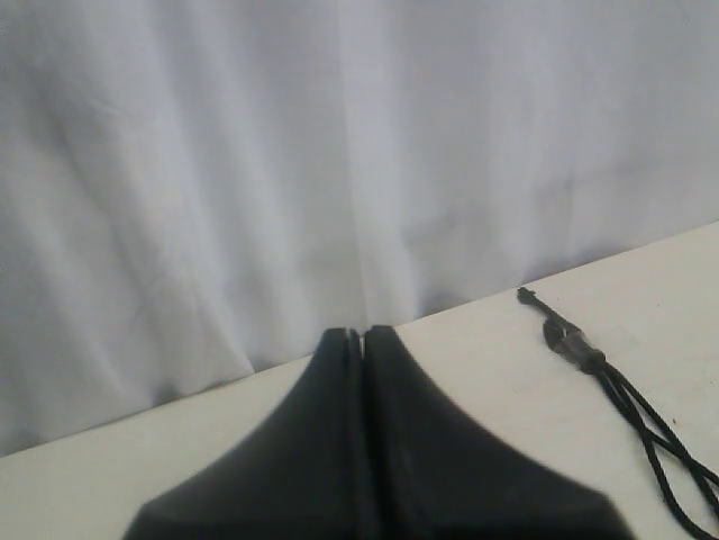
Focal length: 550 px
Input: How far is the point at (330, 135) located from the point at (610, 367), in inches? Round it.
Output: About 14 in.
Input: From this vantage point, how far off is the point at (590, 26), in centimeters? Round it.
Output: About 51 cm.
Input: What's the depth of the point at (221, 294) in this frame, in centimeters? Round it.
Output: About 54 cm.
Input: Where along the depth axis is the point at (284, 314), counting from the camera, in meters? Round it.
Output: About 0.59 m.
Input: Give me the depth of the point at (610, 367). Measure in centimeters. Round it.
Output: About 54 cm.
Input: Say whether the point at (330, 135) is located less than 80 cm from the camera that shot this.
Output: Yes.
